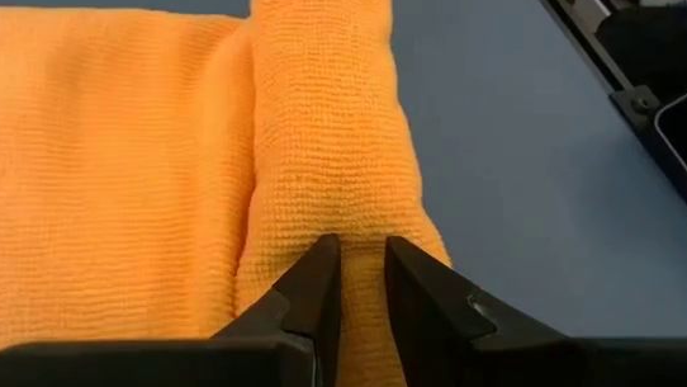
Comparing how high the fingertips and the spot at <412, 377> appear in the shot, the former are higher.
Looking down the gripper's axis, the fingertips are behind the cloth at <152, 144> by 3.7 centimetres.
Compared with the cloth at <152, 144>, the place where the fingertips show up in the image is lower.
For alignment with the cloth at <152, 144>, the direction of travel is left.
